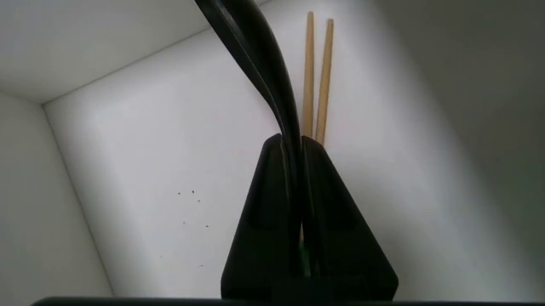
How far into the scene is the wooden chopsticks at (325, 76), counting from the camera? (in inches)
It's about 8 in away.
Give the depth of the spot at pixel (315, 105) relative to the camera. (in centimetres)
Estimated at 21 cm.
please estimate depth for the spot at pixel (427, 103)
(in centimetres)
I'd say 21 cm.
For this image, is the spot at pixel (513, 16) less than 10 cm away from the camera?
No
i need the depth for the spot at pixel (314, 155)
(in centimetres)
It's about 11 cm away.
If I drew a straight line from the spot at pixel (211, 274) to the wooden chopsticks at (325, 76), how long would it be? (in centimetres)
The distance is about 16 cm.
